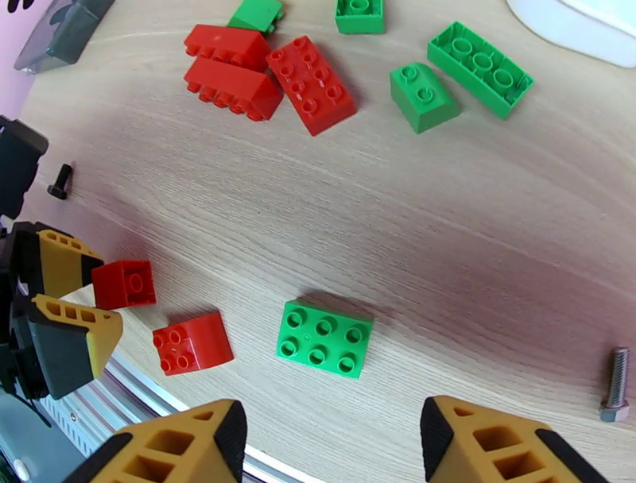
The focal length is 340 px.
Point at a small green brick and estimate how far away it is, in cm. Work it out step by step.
Pixel: (327, 341)
Opposite edges: (281, 328), (366, 350)
Size in the image = √((366 - 281)² + (350 - 328)²) = 88 px
Real size ≈ 4.6 cm
Depth = focal length · real size / size in the image = 340 · 4.6 / 88 = 17.8 cm
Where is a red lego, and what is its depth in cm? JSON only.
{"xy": [312, 86], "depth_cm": 18.0}
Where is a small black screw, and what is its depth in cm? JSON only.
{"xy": [56, 190], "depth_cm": 23.2}
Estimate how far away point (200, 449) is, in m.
0.061
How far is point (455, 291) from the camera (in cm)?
17.6
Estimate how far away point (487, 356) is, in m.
0.170
